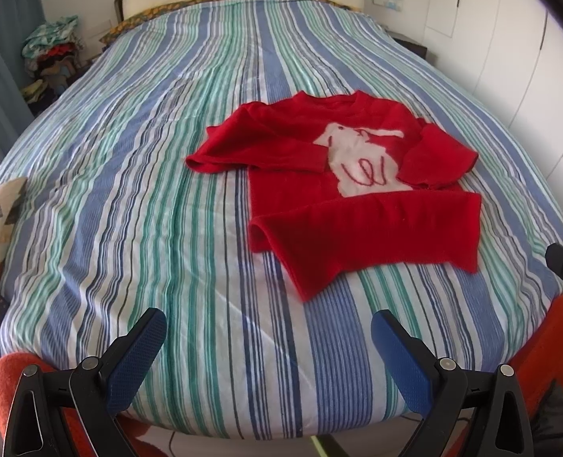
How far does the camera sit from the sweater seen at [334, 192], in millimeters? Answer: ~312 millimeters
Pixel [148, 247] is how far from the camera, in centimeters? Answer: ~26.3 centimeters
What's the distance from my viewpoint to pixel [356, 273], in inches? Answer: ~9.8 inches
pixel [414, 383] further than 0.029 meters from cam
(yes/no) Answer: yes
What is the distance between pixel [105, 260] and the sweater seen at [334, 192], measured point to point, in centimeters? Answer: ~30.5 centimeters
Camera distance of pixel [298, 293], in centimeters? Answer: ~23.6 centimeters
